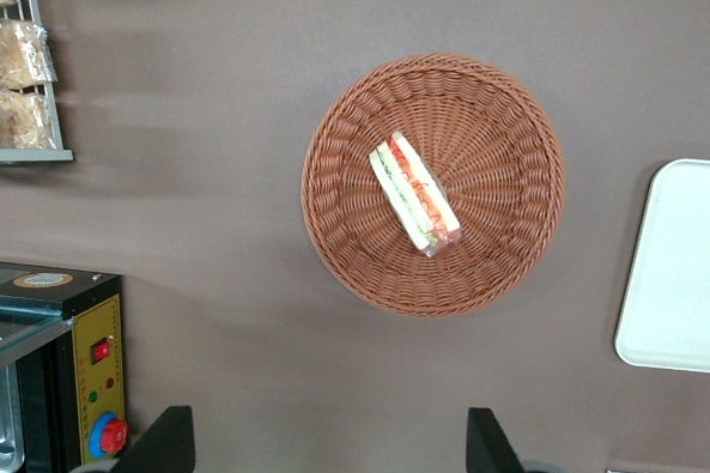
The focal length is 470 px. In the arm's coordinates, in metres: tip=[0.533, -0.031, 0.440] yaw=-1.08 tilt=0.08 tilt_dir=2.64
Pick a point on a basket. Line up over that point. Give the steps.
Basket: at (341, 230)
Spot straight below the gripper: (380, 235)
Gap right in the image ~ -0.047 m
Gap up in the image ~ 0.008 m
Image right, in the arm's axes = (cos(yaw), sin(yaw)) = (cos(-1.08), sin(-1.08)) = (0.471, -0.882)
Image up, in the arm's axes = (-sin(yaw), cos(yaw)) = (0.882, 0.471)
Move = gap right * image right + gap up * image up = -0.047 * (0.471, -0.882) + 0.008 * (0.882, 0.471) = (-0.015, 0.045) m
Goal = tip + move = (0.533, -0.031) + (-0.015, 0.045) = (0.518, 0.014) m
Length of the move = sqrt((-0.015)**2 + 0.045**2) = 0.047 m
Already lined up (within 0.02 m)? 0.047 >= 0.02, so no
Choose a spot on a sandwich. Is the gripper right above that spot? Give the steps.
Sandwich: at (414, 194)
Spot straight below the gripper: (380, 235)
Gap right in the image ~ 0.040 m
Gap up in the image ~ 0.056 m
Image right, in the arm's axes = (cos(yaw), sin(yaw)) = (cos(-1.08), sin(-1.08)) = (0.471, -0.882)
Image up, in the arm's axes = (-sin(yaw), cos(yaw)) = (0.882, 0.471)
Move = gap right * image right + gap up * image up = 0.040 * (0.471, -0.882) + 0.056 * (0.882, 0.471) = (0.068, -0.009) m
Goal = tip + move = (0.533, -0.031) + (0.068, -0.009) = (0.601, -0.040) m
Length of the move = sqrt(0.068**2 + (-0.009)**2) = 0.069 m
Lined up (within 0.02 m)? 0.069 >= 0.02, so no
